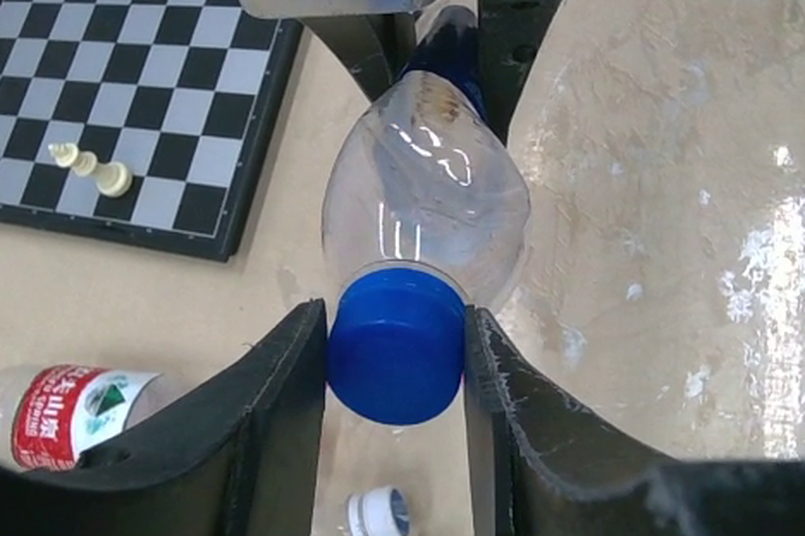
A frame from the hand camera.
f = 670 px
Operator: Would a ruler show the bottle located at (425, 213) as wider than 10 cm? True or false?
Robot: false
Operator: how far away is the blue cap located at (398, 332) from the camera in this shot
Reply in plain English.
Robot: 13 cm, roughly.
